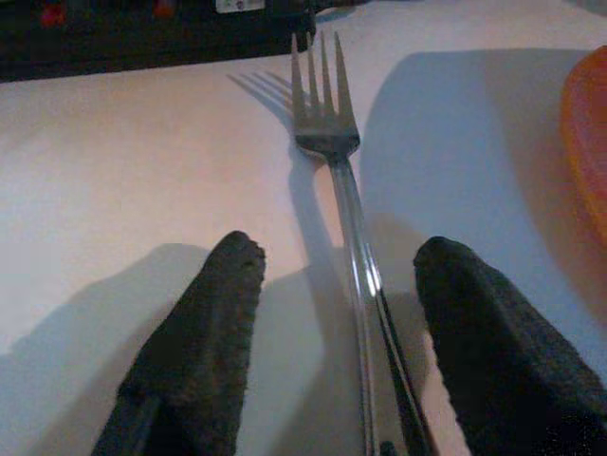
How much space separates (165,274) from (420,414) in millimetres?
86

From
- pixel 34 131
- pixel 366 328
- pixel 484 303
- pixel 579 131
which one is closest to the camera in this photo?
pixel 484 303

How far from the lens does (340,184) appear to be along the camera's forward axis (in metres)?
0.139

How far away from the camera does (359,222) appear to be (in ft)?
0.418

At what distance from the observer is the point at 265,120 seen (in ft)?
0.571

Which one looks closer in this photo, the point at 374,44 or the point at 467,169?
the point at 467,169

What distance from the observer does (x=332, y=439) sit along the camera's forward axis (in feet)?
0.290

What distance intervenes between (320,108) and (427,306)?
103 mm

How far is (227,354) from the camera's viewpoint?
2.72 inches

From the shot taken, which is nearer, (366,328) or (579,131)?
(366,328)

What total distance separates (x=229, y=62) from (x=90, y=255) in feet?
0.433

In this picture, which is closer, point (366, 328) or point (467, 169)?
point (366, 328)

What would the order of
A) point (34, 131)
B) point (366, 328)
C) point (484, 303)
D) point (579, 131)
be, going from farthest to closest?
point (34, 131) > point (579, 131) > point (366, 328) > point (484, 303)

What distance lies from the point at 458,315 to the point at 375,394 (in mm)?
30

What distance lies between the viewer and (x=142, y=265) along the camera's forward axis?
129mm

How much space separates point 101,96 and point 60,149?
0.042 metres

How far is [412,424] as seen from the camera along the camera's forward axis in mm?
87

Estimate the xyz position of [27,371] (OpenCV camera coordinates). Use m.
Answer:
(-0.079, 0.040, 0.109)

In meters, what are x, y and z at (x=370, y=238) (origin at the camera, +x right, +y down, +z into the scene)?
(0.021, 0.003, 0.126)

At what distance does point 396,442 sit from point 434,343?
23 millimetres

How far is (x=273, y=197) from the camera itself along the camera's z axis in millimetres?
143

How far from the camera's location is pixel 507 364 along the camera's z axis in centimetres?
6.3

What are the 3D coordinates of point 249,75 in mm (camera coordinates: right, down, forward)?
(-30, -80, 201)
